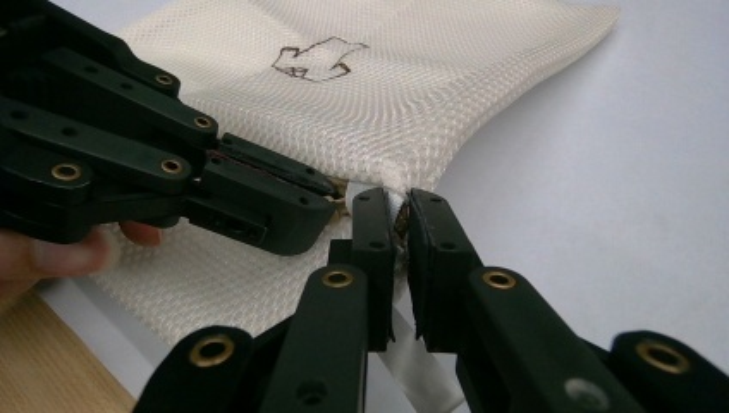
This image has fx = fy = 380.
How do the point at (26, 184) and the point at (638, 317) compare, which is closer to the camera? -> point at (26, 184)
How far from the camera would you say the point at (153, 353) is? (Unit: mm) Number only. -> 147
How far from the point at (320, 296) is the point at (100, 80)? (Unit: mm) Number only. -> 99
The point at (320, 296) — depth? (Unit: mm) Number only. -> 65
Estimate how far the point at (153, 353) lies from the point at (638, 317) in the physical scene. (Unit: mm) Number only. -> 199
